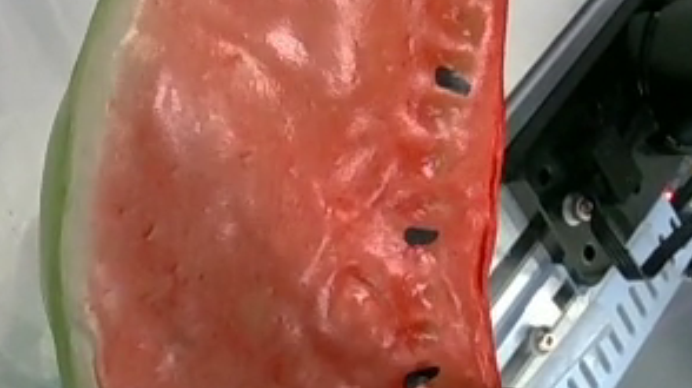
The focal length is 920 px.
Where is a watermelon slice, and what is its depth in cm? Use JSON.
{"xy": [271, 179], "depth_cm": 10.9}
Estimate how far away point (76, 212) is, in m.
0.103
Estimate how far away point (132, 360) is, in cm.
10.8
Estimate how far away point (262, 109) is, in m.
0.107
